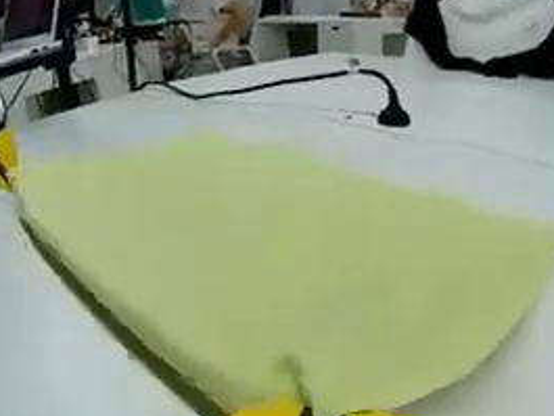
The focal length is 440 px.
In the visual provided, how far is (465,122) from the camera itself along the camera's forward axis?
487 millimetres

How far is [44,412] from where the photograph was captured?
0.497 ft

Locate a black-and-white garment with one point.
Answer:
[496, 17]

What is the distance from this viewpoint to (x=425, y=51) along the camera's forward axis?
101.5 cm

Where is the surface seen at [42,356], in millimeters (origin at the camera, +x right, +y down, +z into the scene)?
(-114, 70, 183)

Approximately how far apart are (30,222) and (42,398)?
0.587 ft

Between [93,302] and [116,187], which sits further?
[116,187]

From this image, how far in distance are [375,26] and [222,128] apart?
11.132ft

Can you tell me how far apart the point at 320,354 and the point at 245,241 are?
0.10 metres

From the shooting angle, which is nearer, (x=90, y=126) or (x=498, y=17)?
(x=90, y=126)

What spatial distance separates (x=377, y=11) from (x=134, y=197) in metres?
4.42

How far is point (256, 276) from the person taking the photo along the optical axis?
0.20m

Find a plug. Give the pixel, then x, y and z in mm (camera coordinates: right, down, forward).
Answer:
[391, 113], at (126, -105, 469)

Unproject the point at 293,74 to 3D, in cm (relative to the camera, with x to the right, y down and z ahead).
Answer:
(3.0, -26.4, 84.5)

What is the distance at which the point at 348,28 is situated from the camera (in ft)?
10.82

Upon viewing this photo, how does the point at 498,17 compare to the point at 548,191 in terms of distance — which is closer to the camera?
the point at 548,191

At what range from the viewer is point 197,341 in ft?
0.54

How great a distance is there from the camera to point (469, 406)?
14.2 centimetres

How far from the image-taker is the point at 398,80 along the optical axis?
754mm
